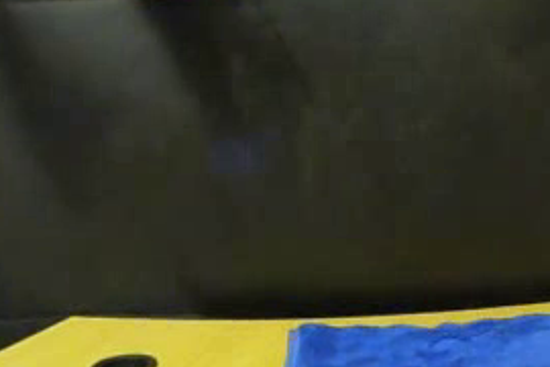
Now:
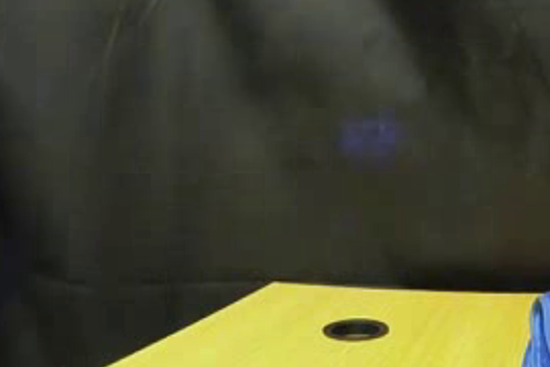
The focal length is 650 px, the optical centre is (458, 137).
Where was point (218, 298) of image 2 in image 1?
[10, 336]
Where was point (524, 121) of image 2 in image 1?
[290, 133]
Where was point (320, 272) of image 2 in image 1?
[119, 303]
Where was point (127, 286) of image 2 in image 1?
out of view
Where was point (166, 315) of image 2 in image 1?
out of view
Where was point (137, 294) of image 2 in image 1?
out of view
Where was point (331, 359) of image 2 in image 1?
out of view
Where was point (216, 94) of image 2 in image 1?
out of view
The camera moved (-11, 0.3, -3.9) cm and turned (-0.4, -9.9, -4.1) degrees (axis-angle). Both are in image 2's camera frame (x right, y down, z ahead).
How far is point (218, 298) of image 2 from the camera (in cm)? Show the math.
Match in image 1: (10, 336)
Lens distortion: too large to triangulate
Estimated depth ≈ 63.4 cm
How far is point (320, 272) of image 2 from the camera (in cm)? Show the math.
Match in image 1: (119, 303)
Lens distortion: too large to triangulate
Estimated depth ≈ 65.5 cm
